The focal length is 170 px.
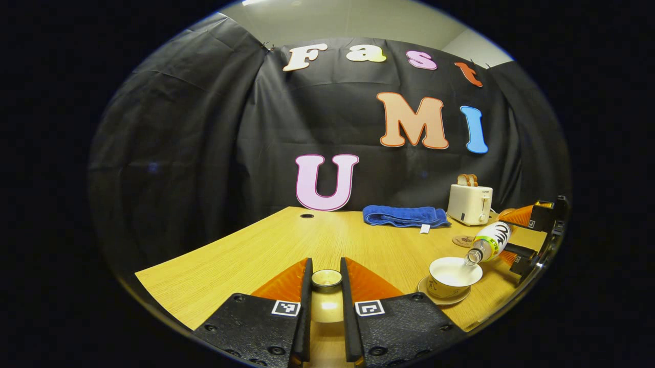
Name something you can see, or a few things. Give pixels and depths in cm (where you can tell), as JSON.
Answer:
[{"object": "wooden table", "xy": [265, 250], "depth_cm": 29.8}, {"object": "pale teacup lid", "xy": [327, 305]}, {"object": "open white teacup", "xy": [454, 272]}, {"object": "folded blue towel", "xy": [404, 216], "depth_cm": 52.5}, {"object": "white toaster", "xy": [470, 204]}, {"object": "round coaster", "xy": [463, 240]}]

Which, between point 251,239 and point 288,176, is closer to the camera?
point 251,239

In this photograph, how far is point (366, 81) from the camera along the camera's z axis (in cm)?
65.2

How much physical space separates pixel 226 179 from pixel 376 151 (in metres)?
0.666

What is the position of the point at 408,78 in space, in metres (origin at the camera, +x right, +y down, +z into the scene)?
(0.423, -0.647, 0.603)

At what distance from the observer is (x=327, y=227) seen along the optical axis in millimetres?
492

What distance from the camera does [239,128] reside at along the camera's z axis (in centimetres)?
66.6

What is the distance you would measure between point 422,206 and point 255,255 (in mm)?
690

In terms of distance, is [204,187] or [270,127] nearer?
[204,187]

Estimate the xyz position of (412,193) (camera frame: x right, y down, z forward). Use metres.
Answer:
(0.381, 0.031, 0.664)

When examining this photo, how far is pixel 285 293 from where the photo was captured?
82 mm

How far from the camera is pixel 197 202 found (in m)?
0.482

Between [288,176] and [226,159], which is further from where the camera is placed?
[288,176]

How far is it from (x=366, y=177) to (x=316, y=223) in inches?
13.07

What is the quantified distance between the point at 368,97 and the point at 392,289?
819 millimetres

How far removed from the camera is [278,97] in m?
0.740

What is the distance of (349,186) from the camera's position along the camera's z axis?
72.2cm

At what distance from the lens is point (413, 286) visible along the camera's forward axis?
176 mm
